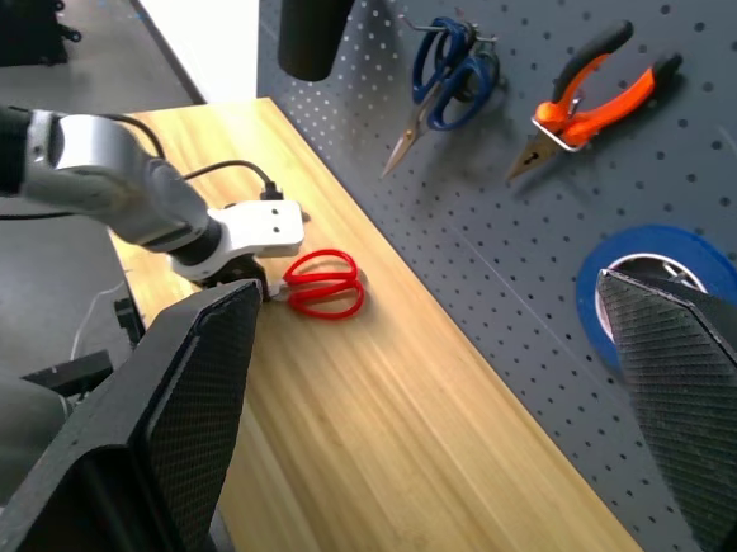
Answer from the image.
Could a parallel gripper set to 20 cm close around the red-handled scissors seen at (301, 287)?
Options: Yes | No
Yes

